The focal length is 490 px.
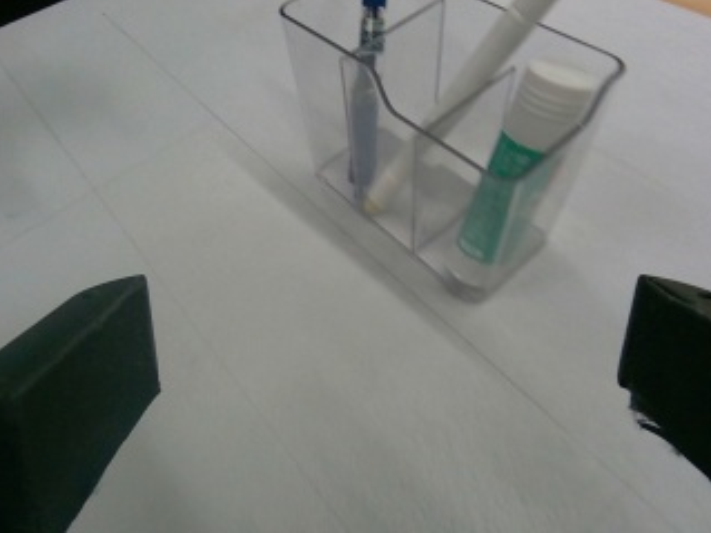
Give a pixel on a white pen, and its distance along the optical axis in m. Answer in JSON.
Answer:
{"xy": [473, 74], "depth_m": 0.197}

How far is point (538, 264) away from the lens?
24.3cm

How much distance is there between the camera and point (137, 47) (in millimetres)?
379

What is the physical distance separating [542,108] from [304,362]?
14.5 centimetres

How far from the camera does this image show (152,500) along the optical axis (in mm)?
197

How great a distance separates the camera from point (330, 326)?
23.3 centimetres

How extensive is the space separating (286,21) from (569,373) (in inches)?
7.63

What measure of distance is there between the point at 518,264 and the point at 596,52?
103 millimetres

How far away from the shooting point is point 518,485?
19.0 centimetres

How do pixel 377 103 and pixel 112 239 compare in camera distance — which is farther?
pixel 112 239

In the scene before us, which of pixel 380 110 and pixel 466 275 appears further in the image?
pixel 466 275

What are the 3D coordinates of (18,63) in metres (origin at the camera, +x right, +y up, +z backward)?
(-0.271, 0.163, -0.379)

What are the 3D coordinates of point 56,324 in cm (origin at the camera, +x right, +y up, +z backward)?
(-4.5, -0.9, -7.1)

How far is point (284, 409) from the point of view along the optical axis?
21.3 cm

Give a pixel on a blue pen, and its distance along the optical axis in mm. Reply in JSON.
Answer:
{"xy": [366, 99], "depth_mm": 192}

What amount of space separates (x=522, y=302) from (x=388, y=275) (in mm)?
65

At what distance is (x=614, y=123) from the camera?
0.29m

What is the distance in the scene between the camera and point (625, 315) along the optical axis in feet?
0.74

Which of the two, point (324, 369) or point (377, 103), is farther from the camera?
point (324, 369)

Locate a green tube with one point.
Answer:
(511, 175)
